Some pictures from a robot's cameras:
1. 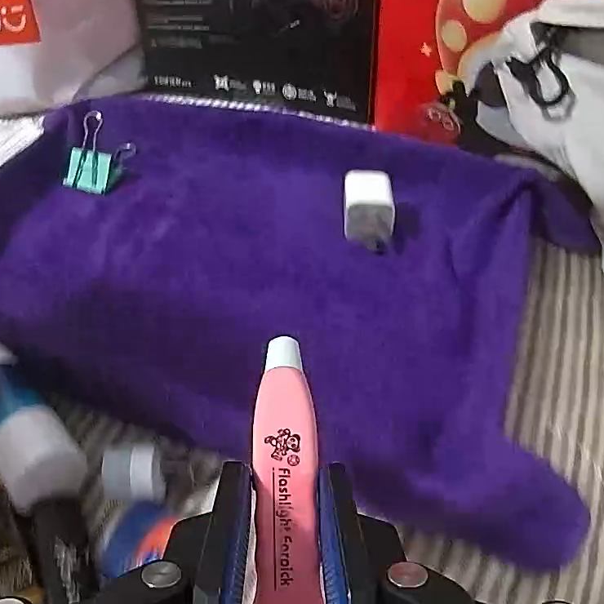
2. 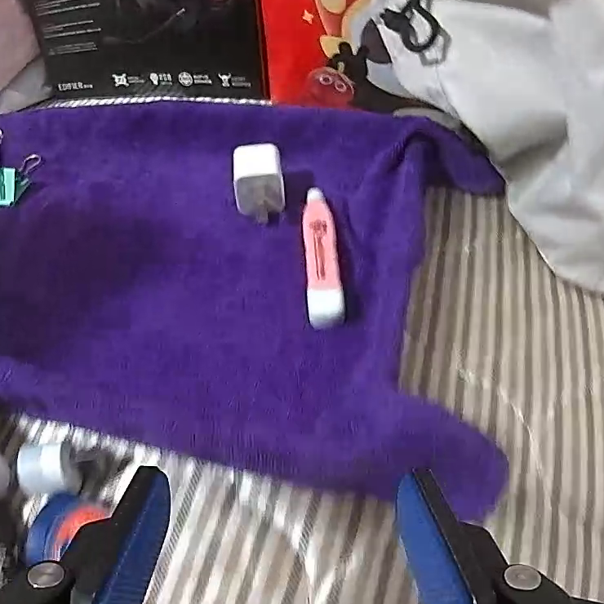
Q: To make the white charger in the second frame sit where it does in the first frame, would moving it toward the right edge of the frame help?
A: yes
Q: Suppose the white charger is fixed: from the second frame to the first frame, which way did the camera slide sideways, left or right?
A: left
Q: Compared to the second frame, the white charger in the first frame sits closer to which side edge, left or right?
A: right
